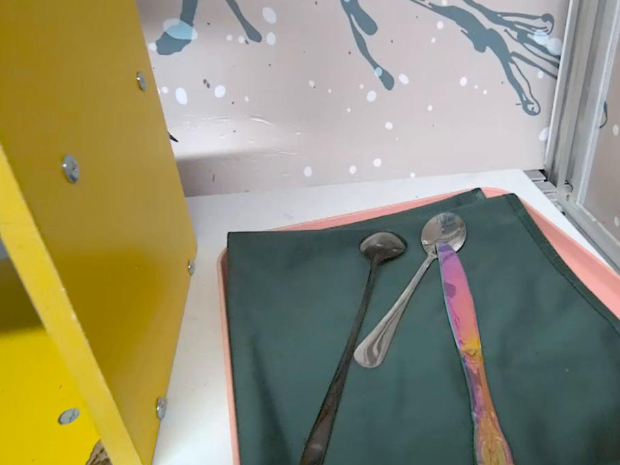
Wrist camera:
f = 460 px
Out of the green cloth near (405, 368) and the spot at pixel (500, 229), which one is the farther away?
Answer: The spot at pixel (500, 229).
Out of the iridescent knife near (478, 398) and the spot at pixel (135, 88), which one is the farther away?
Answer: The spot at pixel (135, 88).
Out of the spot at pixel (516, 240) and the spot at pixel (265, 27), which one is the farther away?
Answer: The spot at pixel (265, 27).
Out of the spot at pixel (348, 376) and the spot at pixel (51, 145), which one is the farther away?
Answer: The spot at pixel (348, 376).
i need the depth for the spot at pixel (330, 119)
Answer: ~20.4 in.
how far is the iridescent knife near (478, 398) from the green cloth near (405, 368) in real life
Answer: ~1.8 in.
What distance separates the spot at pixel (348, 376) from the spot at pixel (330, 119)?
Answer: ~12.5 in.
